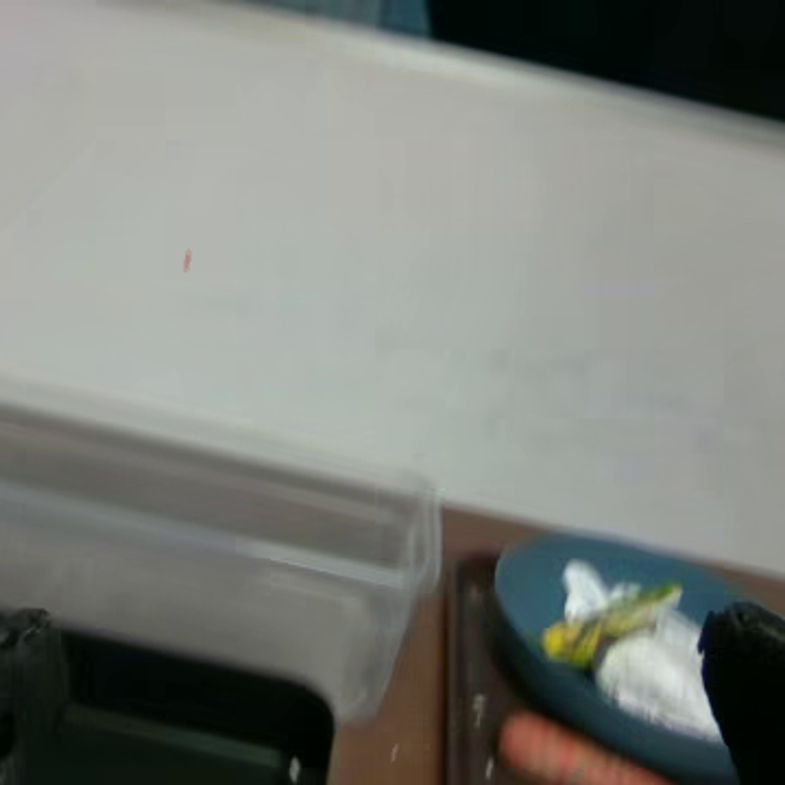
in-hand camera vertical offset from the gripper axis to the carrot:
24.4 cm down
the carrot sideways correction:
8.9 cm to the right
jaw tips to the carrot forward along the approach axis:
16.9 cm
